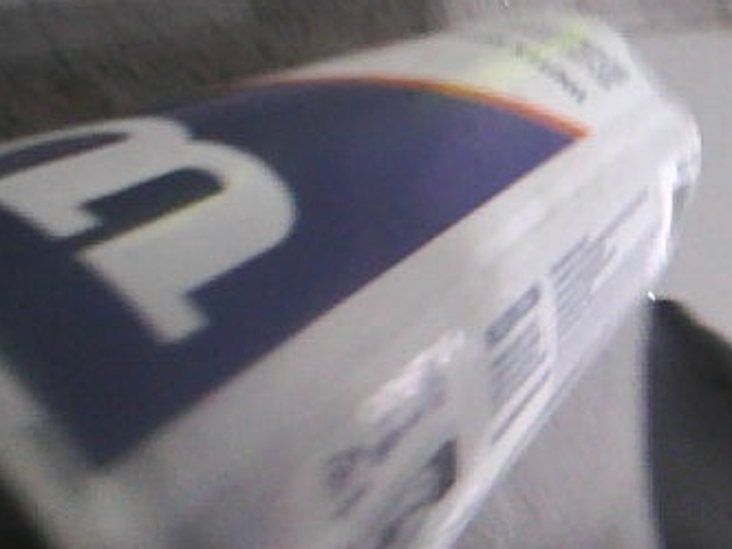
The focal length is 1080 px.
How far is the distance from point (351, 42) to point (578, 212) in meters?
0.094

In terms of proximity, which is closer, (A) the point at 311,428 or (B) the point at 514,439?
(A) the point at 311,428

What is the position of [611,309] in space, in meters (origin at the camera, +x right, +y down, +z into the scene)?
(0.036, 0.005, 0.158)

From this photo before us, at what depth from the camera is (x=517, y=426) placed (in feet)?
0.444

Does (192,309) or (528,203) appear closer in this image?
(192,309)

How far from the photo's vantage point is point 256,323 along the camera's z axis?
3.68 inches

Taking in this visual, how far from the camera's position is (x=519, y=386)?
0.434 feet

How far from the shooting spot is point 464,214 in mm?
122

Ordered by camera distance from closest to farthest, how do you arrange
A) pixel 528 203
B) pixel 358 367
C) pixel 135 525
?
1. pixel 135 525
2. pixel 358 367
3. pixel 528 203

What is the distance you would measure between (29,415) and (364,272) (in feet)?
0.120

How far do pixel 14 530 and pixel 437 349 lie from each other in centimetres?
4.8

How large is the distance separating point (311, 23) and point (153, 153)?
10.9 cm

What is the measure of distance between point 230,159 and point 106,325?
2.9 centimetres

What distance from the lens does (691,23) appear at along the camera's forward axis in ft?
1.487

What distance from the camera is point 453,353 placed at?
0.116 meters

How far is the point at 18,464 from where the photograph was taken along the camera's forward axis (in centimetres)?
7.8

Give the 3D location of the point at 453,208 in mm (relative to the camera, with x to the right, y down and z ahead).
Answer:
(10, -7, 121)

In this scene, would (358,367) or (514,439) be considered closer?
(358,367)

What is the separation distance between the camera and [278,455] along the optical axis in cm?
9.1

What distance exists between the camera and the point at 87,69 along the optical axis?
163mm

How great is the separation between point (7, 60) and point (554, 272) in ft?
0.263

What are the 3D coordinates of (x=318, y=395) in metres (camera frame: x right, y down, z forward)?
(-0.004, 0.011, 0.100)

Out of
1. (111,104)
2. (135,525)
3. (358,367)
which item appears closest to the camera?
(135,525)
